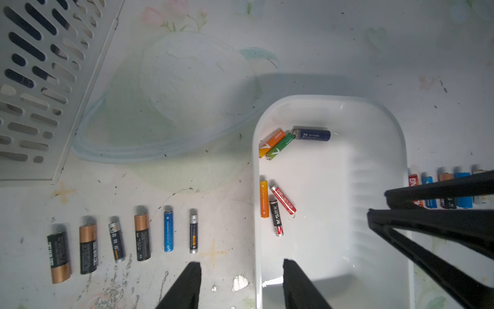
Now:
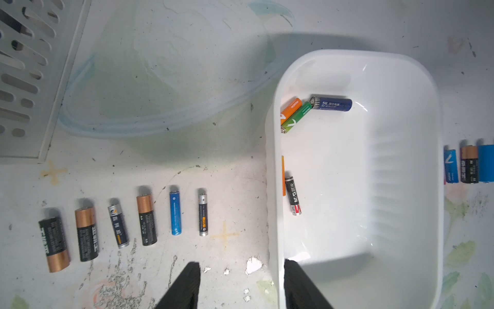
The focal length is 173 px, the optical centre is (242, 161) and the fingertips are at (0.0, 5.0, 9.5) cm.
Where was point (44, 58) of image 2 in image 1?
[65, 98]
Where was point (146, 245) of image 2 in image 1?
[140, 260]
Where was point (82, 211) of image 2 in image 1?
[85, 228]
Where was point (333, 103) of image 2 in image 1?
[312, 134]
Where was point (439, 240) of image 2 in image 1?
[410, 264]
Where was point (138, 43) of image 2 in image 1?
[144, 83]
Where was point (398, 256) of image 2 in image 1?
[378, 279]
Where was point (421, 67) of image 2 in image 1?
[383, 109]
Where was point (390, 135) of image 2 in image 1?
[366, 163]
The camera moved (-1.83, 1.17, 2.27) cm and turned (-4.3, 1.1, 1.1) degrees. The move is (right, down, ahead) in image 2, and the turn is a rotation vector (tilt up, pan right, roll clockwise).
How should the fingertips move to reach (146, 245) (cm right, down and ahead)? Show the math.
Same point in image 1: (140, 260)
Lens distortion: small
Without the rotation = (140, 260) rotated by (4.3, -1.1, -1.1) degrees = (141, 246)
Parallax in x = 141 - 146 = -5 px, too small to triangulate
Depth: about 17.7 cm
Right of the camera: about -9.9 cm
Down from the camera: about 8.0 cm
Offset = (right, down, depth) - fingertips = (-9.9, 8.0, 17.7) - (0.0, 5.0, 9.5) = (-9.9, 3.0, 8.2) cm
Between the fingers? no
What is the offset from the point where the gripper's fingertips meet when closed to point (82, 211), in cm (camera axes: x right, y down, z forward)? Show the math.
Same point in image 1: (85, 228)
Lens distortion: small
Without the rotation = (85, 228) rotated by (4.3, -1.1, -1.1) degrees = (84, 217)
Parallax in y = 217 - 211 = 6 px, too small to triangulate
Depth: about 16.8 cm
Right of the camera: about -15.6 cm
Down from the camera: about 4.5 cm
Offset = (right, down, depth) - fingertips = (-15.6, 4.5, 16.8) - (0.0, 5.0, 9.5) = (-15.6, -0.5, 7.3) cm
Between the fingers? no
